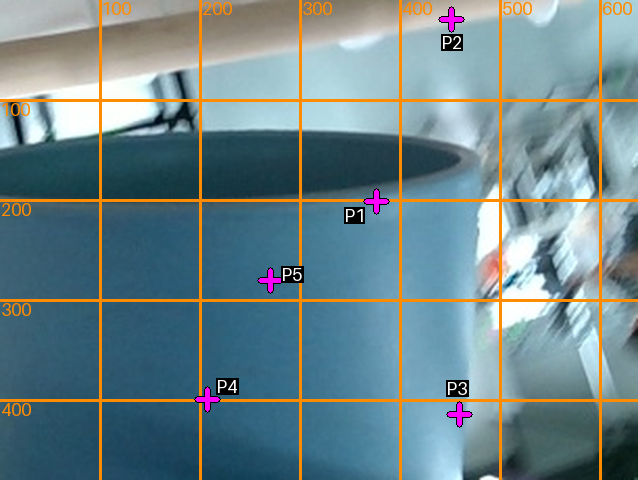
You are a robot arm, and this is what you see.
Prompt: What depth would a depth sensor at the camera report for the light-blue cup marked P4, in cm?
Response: 8.6 centimetres.

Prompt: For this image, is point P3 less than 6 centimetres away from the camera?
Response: No.

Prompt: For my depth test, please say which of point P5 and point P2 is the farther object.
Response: Point P2.

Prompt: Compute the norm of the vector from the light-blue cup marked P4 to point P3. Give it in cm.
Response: 3.9 centimetres.

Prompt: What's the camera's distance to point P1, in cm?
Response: 8.6 centimetres.

